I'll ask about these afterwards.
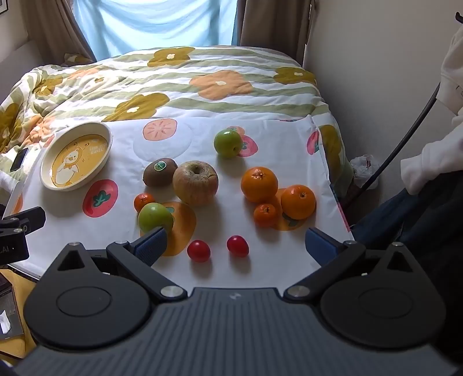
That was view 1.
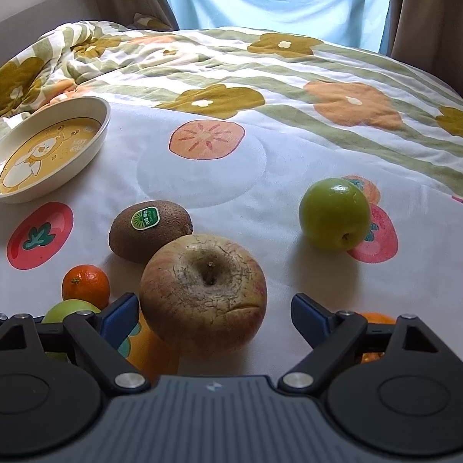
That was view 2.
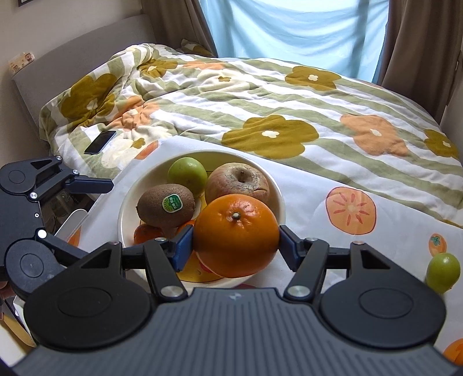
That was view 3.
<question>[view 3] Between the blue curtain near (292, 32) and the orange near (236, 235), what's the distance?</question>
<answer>around 1.497 m</answer>
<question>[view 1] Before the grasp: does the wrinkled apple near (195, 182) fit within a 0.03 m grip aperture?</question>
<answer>no</answer>
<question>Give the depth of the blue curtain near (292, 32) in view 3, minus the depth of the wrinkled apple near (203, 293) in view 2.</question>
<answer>1.030 m</answer>
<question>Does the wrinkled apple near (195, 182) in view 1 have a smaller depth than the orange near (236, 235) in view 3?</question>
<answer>no</answer>
